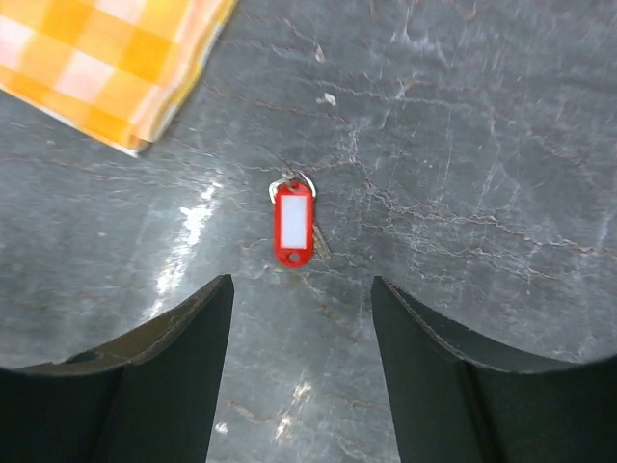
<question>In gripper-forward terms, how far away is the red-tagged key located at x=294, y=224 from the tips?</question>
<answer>Close to 0.060 metres.</answer>
